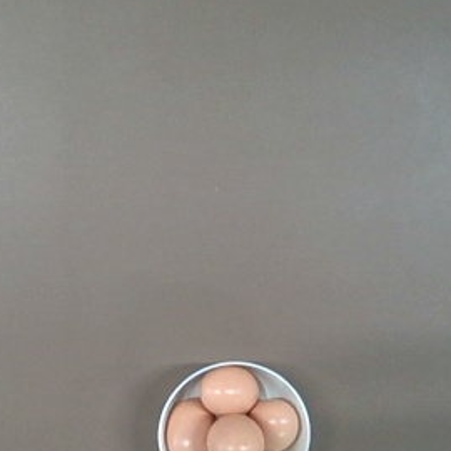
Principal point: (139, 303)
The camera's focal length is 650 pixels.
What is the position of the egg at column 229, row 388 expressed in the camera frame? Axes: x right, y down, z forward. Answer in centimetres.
[6.9, 6.5, 49.7]

